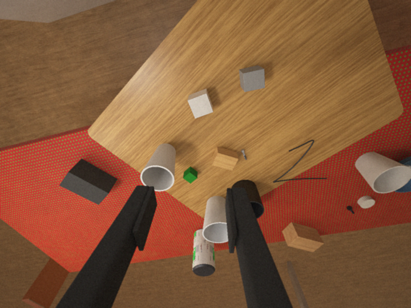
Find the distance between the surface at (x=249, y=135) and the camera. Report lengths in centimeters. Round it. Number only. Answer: 44
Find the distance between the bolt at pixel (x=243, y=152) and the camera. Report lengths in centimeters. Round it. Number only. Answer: 45
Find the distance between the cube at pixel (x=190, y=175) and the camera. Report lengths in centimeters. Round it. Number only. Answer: 47
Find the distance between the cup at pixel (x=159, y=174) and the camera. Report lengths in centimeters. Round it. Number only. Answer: 42
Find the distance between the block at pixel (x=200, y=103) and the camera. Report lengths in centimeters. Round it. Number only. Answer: 36
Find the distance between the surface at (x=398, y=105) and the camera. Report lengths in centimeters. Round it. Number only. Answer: 40
